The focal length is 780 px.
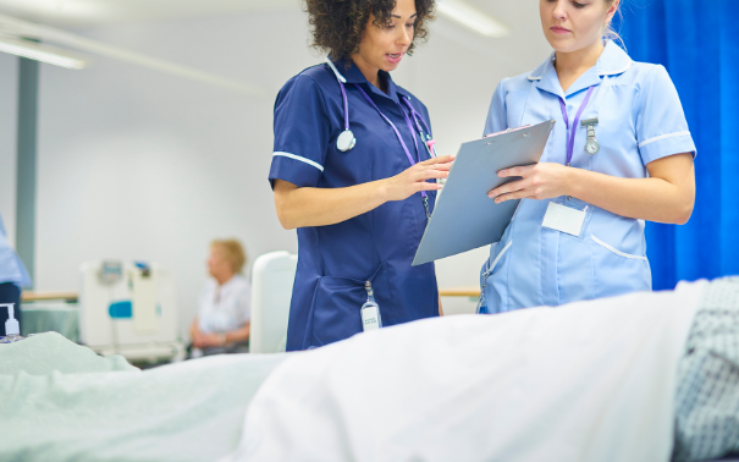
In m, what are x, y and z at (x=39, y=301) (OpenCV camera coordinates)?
(-2.66, 0.57, 6.22)

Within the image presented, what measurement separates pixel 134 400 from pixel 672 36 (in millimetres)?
4117

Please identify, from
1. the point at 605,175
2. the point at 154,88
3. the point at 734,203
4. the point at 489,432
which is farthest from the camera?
the point at 154,88

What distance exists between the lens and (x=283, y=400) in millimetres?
1147

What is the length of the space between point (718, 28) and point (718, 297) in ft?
13.0

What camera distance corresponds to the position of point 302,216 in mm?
1618

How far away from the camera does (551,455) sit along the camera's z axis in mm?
944

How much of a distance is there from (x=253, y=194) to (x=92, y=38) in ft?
7.99

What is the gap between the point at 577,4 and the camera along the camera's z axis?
5.32 ft

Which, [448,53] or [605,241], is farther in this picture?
[448,53]

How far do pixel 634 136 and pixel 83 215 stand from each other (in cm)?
693

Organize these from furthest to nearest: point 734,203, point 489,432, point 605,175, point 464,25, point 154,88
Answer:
point 154,88 > point 464,25 > point 734,203 > point 605,175 > point 489,432

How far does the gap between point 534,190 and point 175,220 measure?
6348mm

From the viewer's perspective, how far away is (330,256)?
1.70 m

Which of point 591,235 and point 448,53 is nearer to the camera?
point 591,235

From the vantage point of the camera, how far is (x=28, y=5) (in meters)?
6.87

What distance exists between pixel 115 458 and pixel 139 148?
22.2 ft

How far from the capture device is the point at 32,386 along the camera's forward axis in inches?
55.9

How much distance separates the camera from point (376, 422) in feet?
3.45

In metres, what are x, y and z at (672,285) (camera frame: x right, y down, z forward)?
(1.75, 0.31, 4.56)

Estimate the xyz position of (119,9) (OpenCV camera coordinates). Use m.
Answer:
(-2.32, -2.05, 7.06)

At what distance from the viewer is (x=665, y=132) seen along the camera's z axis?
1.57 metres

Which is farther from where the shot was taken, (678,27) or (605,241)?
(678,27)
